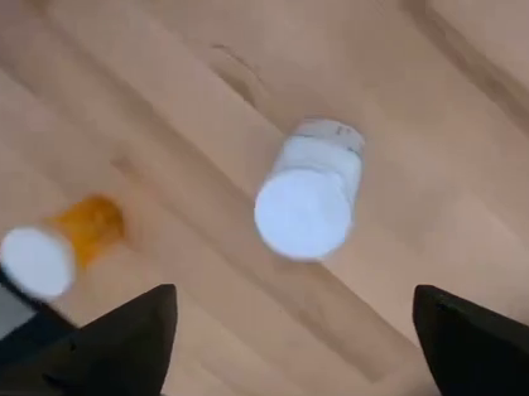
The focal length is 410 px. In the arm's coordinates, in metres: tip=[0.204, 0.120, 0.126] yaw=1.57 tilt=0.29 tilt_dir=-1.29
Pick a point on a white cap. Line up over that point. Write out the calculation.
White cap: pixel (38, 260)
Spot straight below the gripper: (327, 223)
Error right in the picture ≈ -0.160 m
Error up in the picture ≈ -0.050 m
Picture right, in the arm's axes = (cos(yaw), sin(yaw)) = (cos(1.57), sin(1.57)) = (0.001, 1.000)
Picture up, in the arm's axes = (-sin(yaw), cos(yaw)) = (-1.000, 0.001)
Move = error right × picture right + error up × picture up = -0.160 × (0.001, 1.000) + (-0.050) × (-1.000, 0.001) = (0.050, -0.160) m
Target = tip + move = (0.204, 0.120) + (0.050, -0.160) = (0.254, -0.040) m
Length of the move = √(0.050² + (-0.160)²) = 0.168 m
Lined up before moving (within 0.02 m)? 0.168 ≥ 0.02, so no
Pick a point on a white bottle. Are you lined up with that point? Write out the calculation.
White bottle: pixel (307, 194)
Spot straight below the gripper: (327, 223)
Error right in the picture ≈ -0.008 m
Error up in the picture ≈ 0.010 m
Picture right, in the arm's axes = (cos(yaw), sin(yaw)) = (cos(1.57), sin(1.57)) = (0.001, 1.000)
Picture up, in the arm's axes = (-sin(yaw), cos(yaw)) = (-1.000, 0.001)
Move = error right × picture right + error up × picture up = -0.008 × (0.001, 1.000) + 0.010 × (-1.000, 0.001) = (-0.010, -0.008) m
Target = tip + move = (0.204, 0.120) + (-0.010, -0.008) = (0.194, 0.112) m
Length of the move = √((-0.010)² + (-0.008)²) = 0.013 m
Lined up (within 0.02 m)? 0.013 < 0.02, so yes
